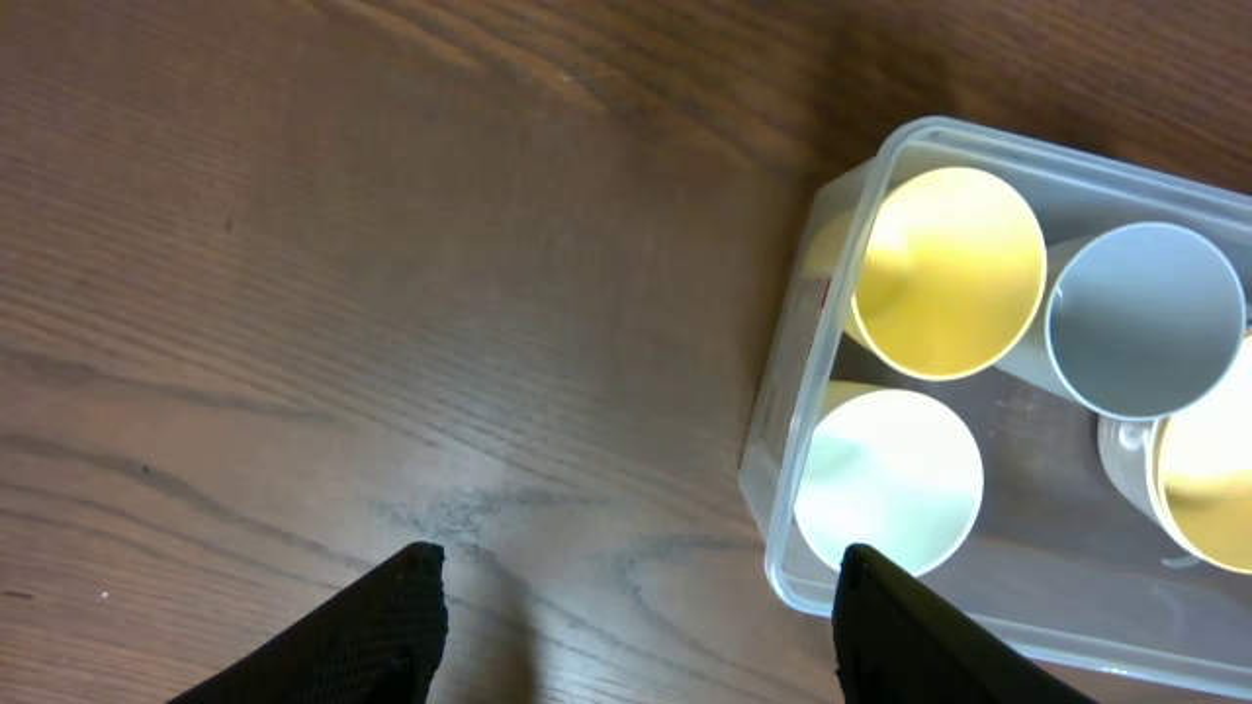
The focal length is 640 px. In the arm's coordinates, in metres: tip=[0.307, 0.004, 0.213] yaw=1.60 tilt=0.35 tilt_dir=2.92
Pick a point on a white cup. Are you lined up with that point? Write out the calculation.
White cup: pixel (889, 497)
Spot straight below the gripper: (589, 367)
Gap right in the image ≈ 0.114 m
Gap up in the image ≈ -0.039 m
Image right, in the arm's axes = (cos(yaw), sin(yaw)) = (cos(1.60), sin(1.60)) = (-0.029, 1.000)
Image up, in the arm's axes = (-sin(yaw), cos(yaw)) = (-1.000, -0.029)
Move = gap right · image right + gap up · image up = 0.114 · (-0.029, 1.000) + (-0.039) · (-1.000, -0.029) = (0.036, 0.115) m
Goal = tip + move = (0.307, 0.004) + (0.036, 0.115) = (0.343, 0.119) m
Length of the move = √(0.036² + 0.115²) = 0.121 m
Lined up (within 0.02 m)? 0.121 ≥ 0.02, so no
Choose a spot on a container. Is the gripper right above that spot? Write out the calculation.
Container: pixel (1067, 575)
Spot straight below the gripper: (589, 367)
Gap right in the image ≈ 0.268 m
Gap up in the image ≈ -0.119 m
Image right, in the arm's axes = (cos(yaw), sin(yaw)) = (cos(1.60), sin(1.60)) = (-0.029, 1.000)
Image up, in the arm's axes = (-sin(yaw), cos(yaw)) = (-1.000, -0.029)
Move = gap right · image right + gap up · image up = 0.268 · (-0.029, 1.000) + (-0.119) · (-1.000, -0.029) = (0.111, 0.271) m
Goal = tip + move = (0.307, 0.004) + (0.111, 0.271) = (0.418, 0.275) m
Length of the move = √(0.111² + 0.271²) = 0.293 m
Lined up (within 0.02 m)? 0.293 ≥ 0.02, so no
